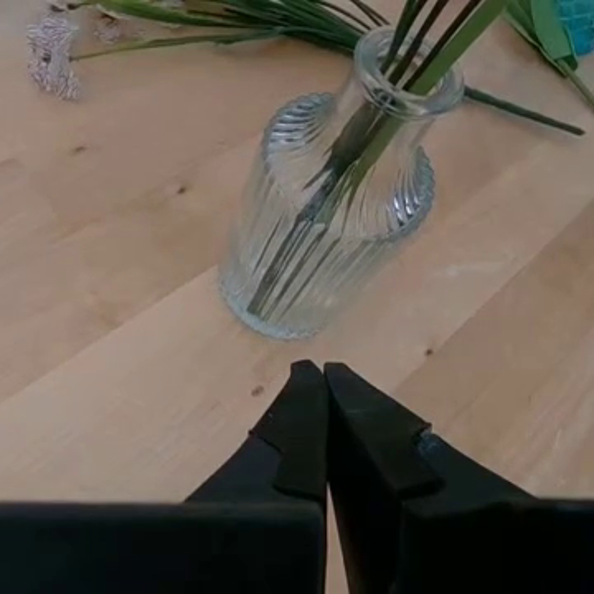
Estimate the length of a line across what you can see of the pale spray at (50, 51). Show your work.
Actual size ≈ 2.0 cm
Endpoints: (31, 52), (70, 51)
Size in the image = √((70 − 31)² + (52 − 51)²) = 39 px
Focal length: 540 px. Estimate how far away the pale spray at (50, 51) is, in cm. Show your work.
Distance from the camera = focal length × actual size ÷ size in the image = 540 × 2.0 ÷ 39 = 27.7 cm
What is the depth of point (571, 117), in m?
0.365
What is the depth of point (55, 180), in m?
0.246
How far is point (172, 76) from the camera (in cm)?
28.9
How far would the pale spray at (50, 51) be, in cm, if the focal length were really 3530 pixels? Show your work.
Distance from the camera = focal length × actual size ÷ size in the image = 3530 × 2.0 ÷ 39 = 181.0 cm
